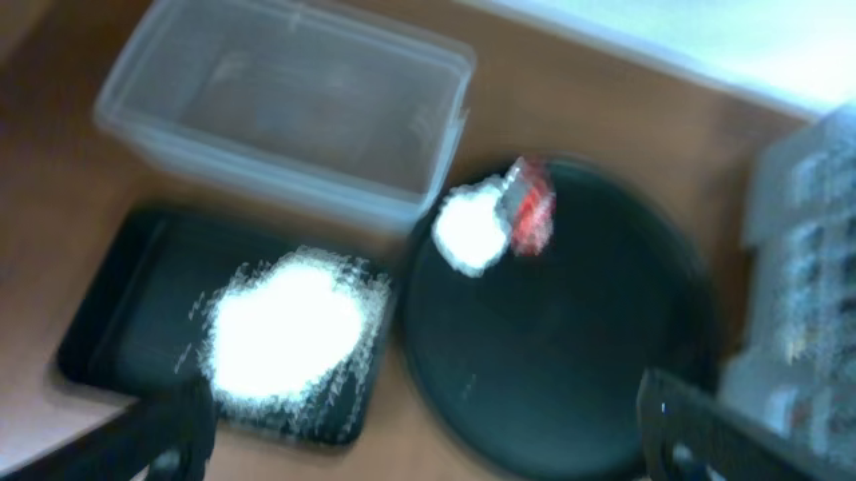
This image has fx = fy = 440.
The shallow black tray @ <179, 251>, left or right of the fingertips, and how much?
left: 25.4 cm

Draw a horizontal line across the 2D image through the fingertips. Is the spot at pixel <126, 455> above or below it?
below

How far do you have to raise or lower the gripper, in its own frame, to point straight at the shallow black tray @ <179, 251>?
down: 13.2 cm

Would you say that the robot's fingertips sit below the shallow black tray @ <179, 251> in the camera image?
yep

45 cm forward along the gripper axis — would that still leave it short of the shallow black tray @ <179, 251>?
nope

